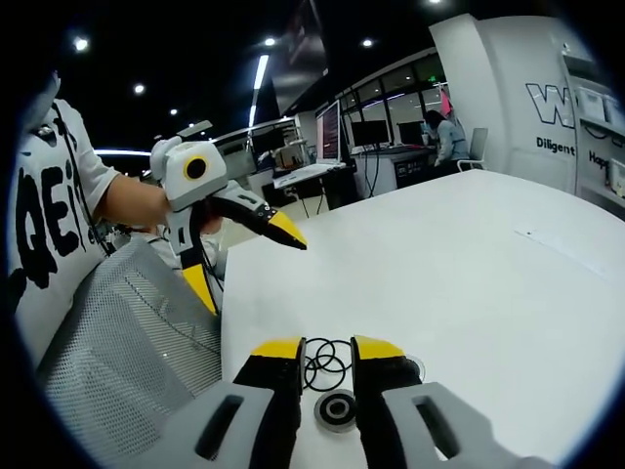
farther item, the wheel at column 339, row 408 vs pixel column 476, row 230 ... pixel column 476, row 230
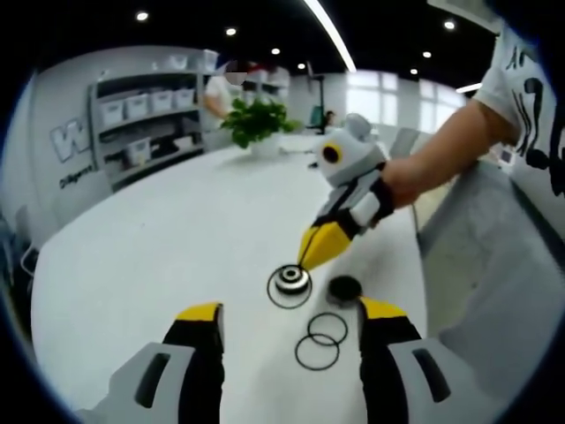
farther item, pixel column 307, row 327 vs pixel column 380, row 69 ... pixel column 380, row 69
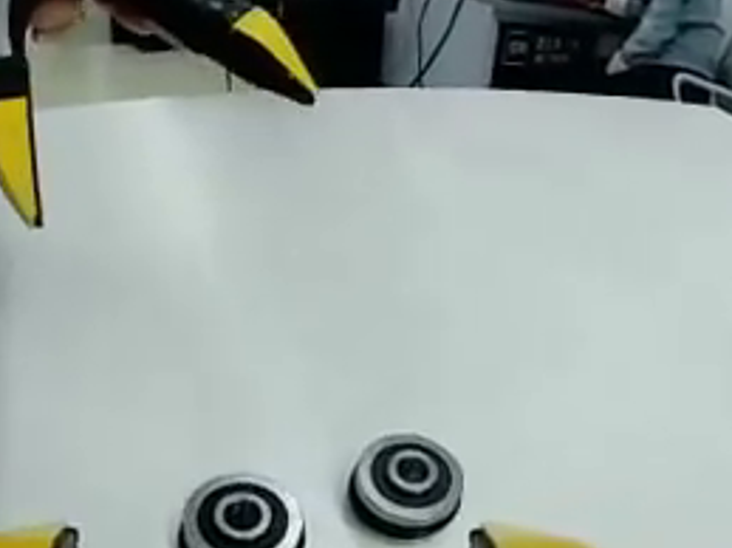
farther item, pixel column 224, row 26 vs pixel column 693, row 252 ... pixel column 693, row 252
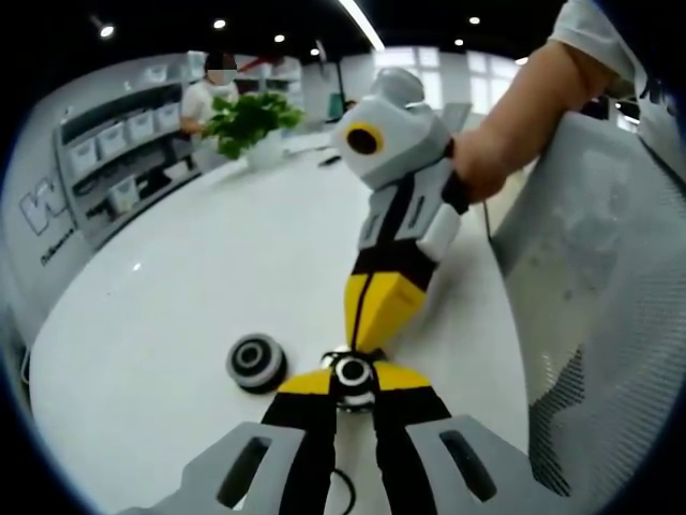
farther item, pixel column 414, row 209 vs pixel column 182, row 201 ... pixel column 182, row 201
